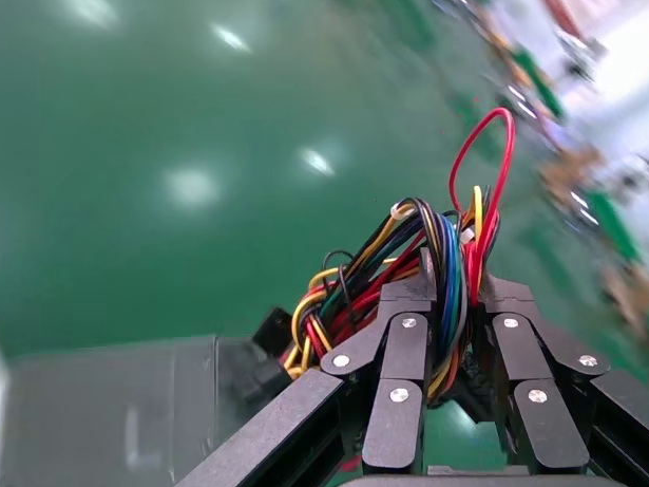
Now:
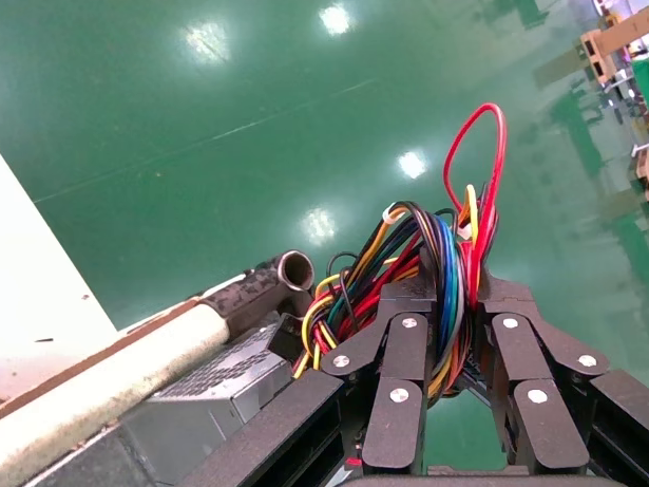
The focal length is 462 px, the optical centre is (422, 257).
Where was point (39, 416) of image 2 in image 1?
out of view
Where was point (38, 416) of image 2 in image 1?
out of view
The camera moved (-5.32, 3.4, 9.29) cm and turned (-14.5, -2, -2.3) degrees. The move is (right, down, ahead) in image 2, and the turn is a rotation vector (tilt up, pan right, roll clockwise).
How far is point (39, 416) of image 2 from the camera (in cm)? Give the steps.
Match in image 1: out of view, so can't triangulate
Estimated depth: about 18.8 cm
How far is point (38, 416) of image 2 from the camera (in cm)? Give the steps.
Match in image 1: out of view, so can't triangulate
Estimated depth: about 18.7 cm
